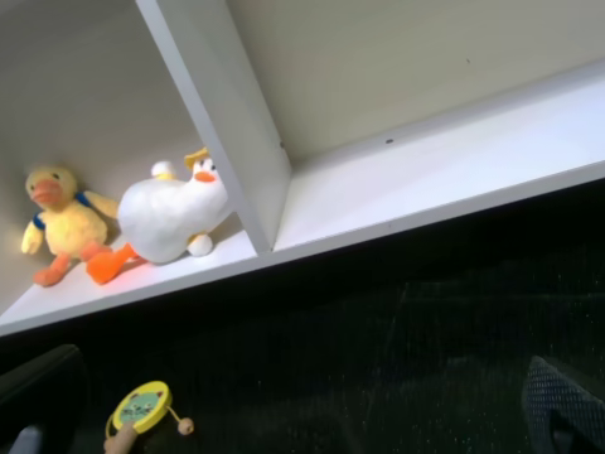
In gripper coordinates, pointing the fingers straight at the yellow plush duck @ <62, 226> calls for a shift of 24.7 cm to the left and 13.2 cm down.
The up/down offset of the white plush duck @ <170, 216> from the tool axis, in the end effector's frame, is 7.8 cm down.
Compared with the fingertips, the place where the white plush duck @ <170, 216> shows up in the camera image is higher.
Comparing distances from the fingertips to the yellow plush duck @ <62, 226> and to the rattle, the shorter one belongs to the rattle.
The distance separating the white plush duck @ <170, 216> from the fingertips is 27.3 cm.
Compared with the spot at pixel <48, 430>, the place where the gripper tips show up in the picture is higher.
